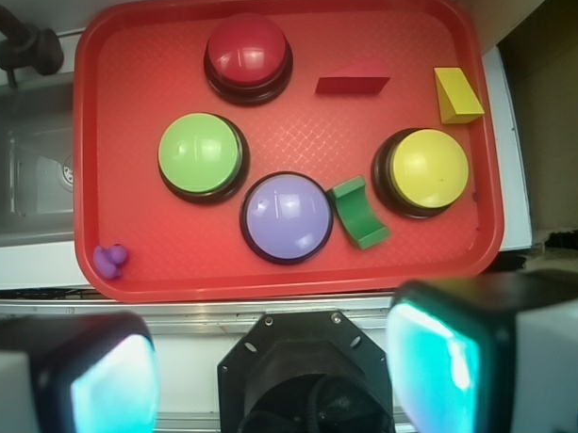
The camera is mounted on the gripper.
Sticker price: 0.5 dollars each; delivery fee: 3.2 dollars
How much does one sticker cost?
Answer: 0.5 dollars
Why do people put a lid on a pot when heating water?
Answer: A lid keeps the heat in, so the water boils sooner.
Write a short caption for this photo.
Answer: Round push buttons and small toy pieces sit on a tray beside a sink.
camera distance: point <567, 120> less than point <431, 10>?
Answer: yes
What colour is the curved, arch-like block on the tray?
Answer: The curved block is green.
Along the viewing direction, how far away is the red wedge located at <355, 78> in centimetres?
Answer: 29.2 cm
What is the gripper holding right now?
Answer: Nothing
